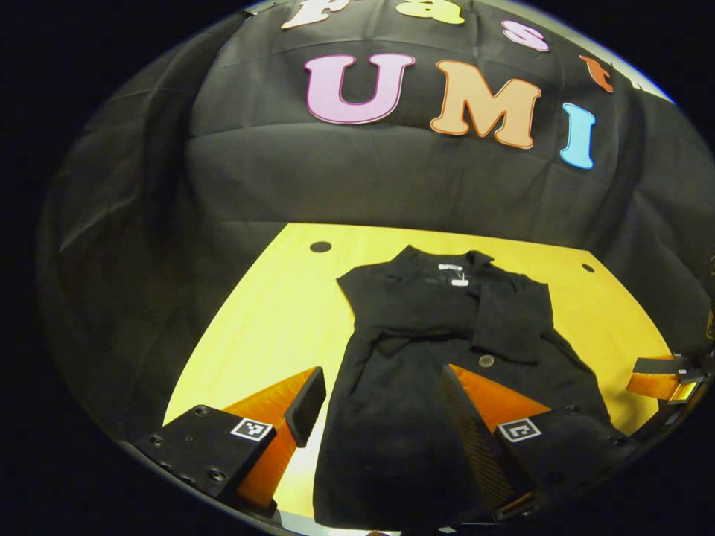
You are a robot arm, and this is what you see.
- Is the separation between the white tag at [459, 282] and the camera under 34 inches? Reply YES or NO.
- YES
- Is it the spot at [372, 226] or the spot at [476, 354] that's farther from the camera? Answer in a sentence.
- Ranking the spot at [372, 226] and the spot at [476, 354] by depth, the farther comes out as the spot at [372, 226].
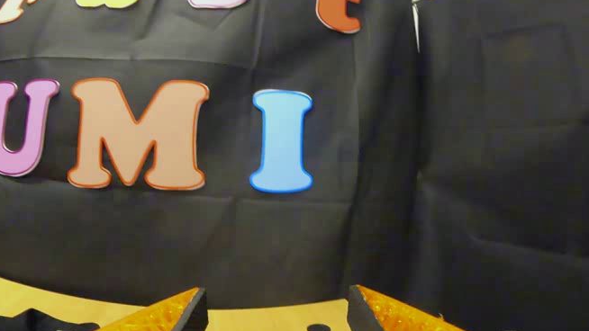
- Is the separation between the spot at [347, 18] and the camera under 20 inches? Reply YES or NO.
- NO
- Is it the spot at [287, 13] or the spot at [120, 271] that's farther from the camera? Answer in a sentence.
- Ranking the spot at [287, 13] and the spot at [120, 271] by depth, the farther comes out as the spot at [287, 13].
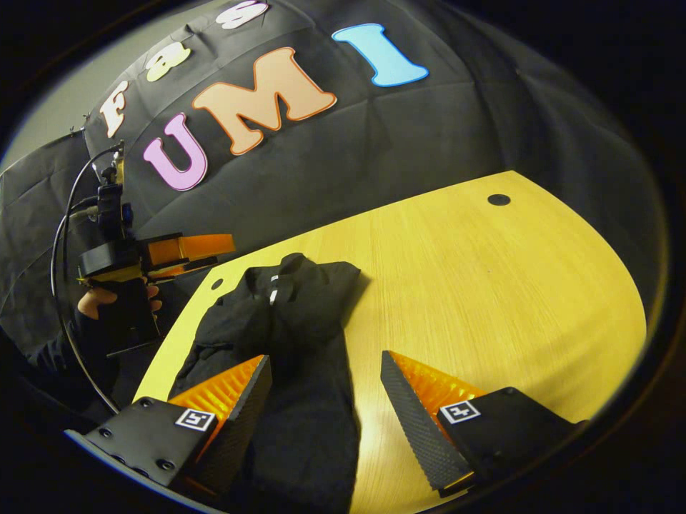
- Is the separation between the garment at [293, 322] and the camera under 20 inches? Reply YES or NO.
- YES
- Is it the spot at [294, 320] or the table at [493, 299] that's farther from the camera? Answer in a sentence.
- Ranking the spot at [294, 320] and the table at [493, 299] by depth, the farther comes out as the spot at [294, 320].
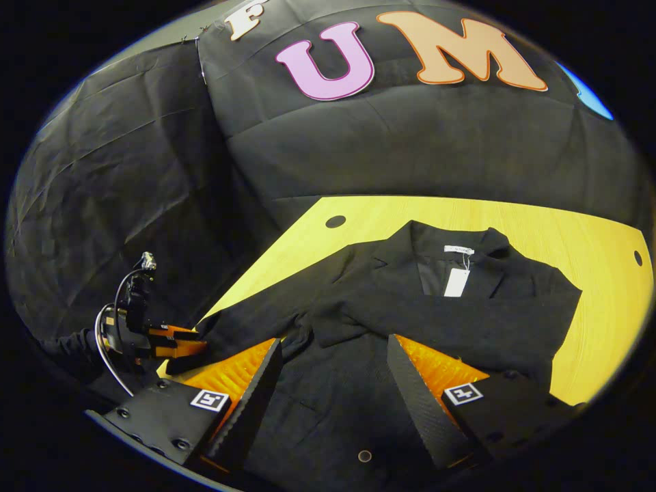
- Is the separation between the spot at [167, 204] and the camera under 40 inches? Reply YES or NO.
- YES
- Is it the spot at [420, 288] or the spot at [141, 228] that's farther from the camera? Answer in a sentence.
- Ranking the spot at [420, 288] and the spot at [141, 228] by depth, the farther comes out as the spot at [141, 228].
